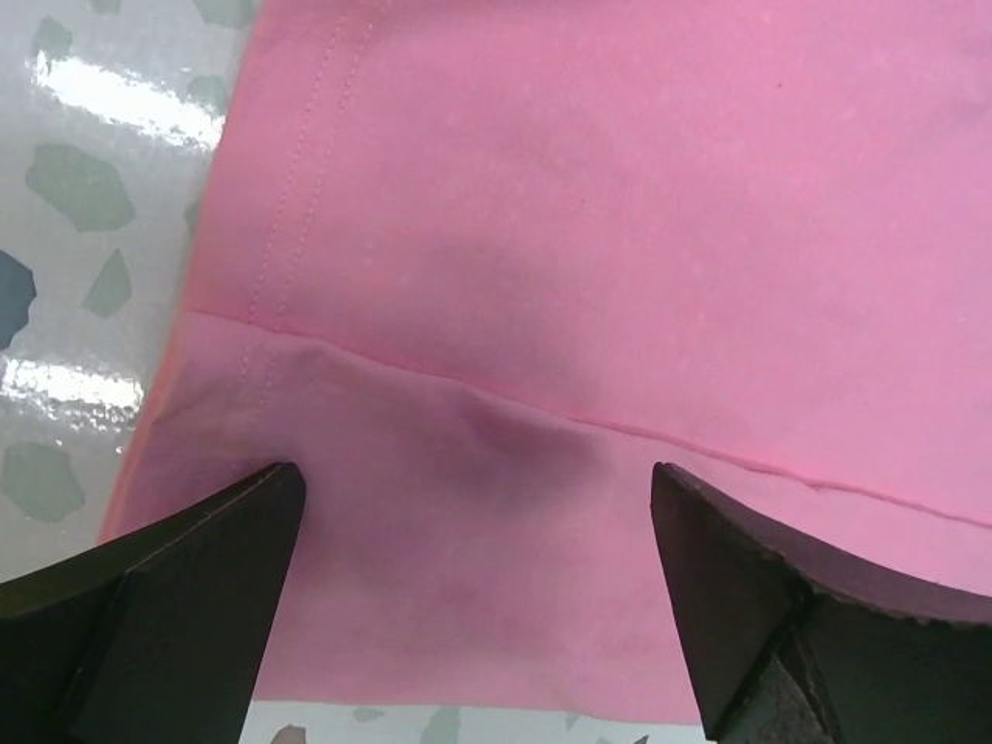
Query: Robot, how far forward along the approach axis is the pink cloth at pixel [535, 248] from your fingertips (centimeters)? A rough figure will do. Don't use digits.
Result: five centimetres
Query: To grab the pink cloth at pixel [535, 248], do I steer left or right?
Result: right
